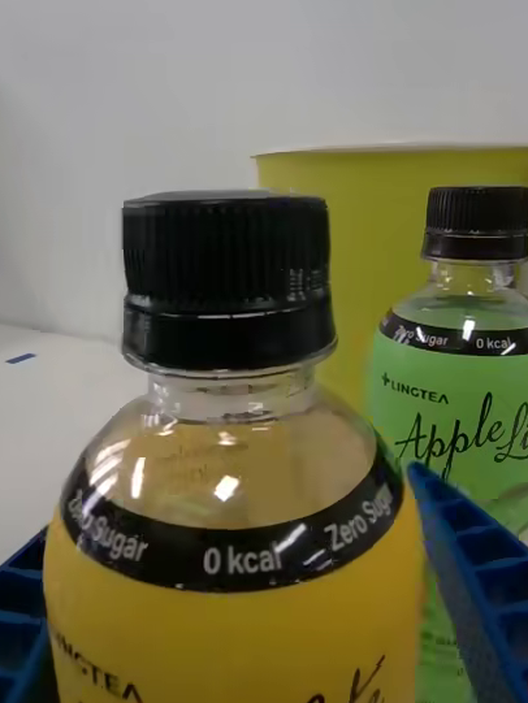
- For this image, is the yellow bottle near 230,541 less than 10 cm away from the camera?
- yes
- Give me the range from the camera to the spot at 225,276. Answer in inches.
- roughly 3.3 in
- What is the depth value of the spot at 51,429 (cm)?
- roughly 46.8 cm
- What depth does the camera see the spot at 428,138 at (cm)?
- roughly 42.2 cm
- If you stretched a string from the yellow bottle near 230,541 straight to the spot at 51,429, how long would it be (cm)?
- roughly 43.1 cm
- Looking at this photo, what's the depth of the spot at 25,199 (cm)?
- roughly 68.3 cm
